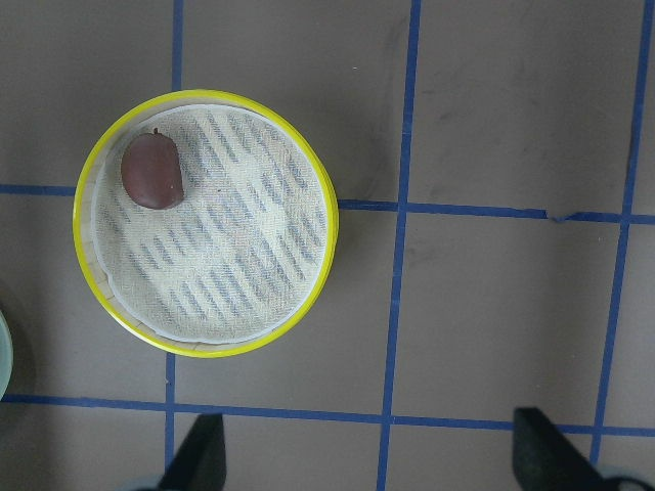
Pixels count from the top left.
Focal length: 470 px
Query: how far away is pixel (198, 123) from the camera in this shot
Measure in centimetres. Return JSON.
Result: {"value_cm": 40.2}
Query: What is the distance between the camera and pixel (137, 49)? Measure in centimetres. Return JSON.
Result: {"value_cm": 48.7}
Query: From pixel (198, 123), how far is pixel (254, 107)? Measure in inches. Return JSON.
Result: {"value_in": 2.4}
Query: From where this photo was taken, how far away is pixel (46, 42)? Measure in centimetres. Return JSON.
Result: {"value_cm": 48.8}
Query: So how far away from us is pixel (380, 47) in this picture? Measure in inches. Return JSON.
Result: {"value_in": 19.0}
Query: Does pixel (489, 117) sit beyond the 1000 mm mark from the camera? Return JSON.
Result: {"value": false}
